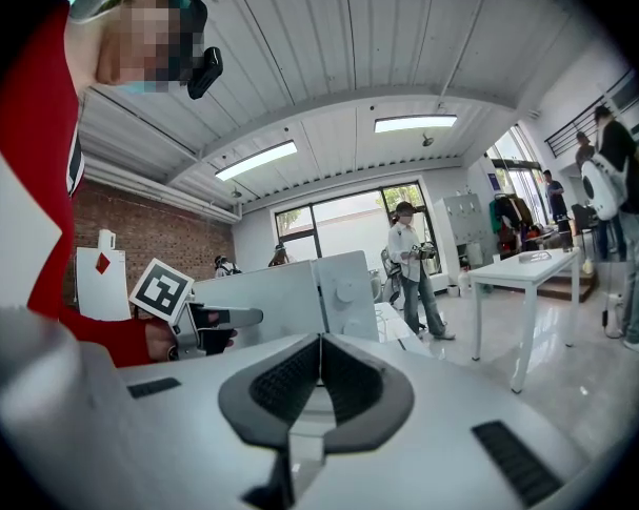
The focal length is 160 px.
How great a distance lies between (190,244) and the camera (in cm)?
243.7

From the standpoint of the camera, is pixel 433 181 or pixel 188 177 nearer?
pixel 188 177

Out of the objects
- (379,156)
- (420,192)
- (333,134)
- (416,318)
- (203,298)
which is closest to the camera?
(203,298)

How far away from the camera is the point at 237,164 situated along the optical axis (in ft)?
5.730

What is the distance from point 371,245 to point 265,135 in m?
2.759

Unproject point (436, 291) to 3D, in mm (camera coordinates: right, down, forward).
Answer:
(2374, 748, 2764)

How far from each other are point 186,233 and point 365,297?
330.0cm

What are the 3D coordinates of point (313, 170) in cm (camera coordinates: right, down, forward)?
(-12.4, -162.4, 286.1)

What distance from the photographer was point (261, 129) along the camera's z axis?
1497 mm

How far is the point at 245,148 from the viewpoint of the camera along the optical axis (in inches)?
75.63

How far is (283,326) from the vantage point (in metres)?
0.287

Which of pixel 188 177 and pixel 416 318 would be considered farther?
pixel 188 177

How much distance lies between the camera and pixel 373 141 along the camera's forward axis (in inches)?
87.90

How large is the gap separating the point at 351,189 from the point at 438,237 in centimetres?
211.5

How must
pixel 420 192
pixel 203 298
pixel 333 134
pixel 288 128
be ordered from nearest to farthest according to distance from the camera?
1. pixel 203 298
2. pixel 288 128
3. pixel 333 134
4. pixel 420 192

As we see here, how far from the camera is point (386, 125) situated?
4.915ft

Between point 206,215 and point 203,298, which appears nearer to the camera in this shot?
point 203,298

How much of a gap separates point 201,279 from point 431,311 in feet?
11.790

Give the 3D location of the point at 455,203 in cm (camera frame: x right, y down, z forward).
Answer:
(247.6, -95.0, 230.9)

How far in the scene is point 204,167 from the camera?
199.3 centimetres

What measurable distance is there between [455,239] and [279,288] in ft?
10.546

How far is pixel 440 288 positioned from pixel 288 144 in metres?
3.627

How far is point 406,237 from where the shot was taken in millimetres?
1552
